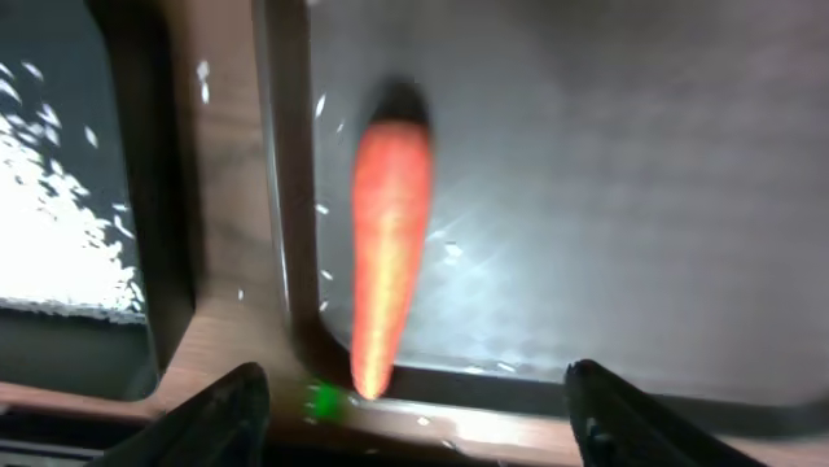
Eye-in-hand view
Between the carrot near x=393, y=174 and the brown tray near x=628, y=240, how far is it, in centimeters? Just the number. 10.6
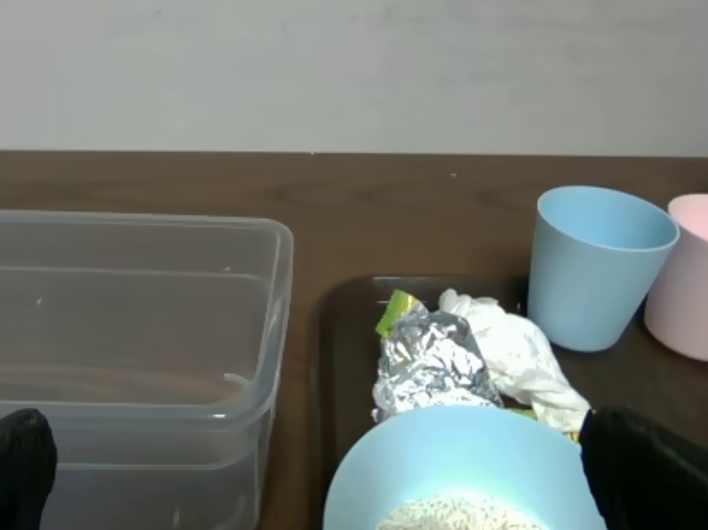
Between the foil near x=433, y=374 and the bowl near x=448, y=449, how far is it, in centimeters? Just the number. 5.2
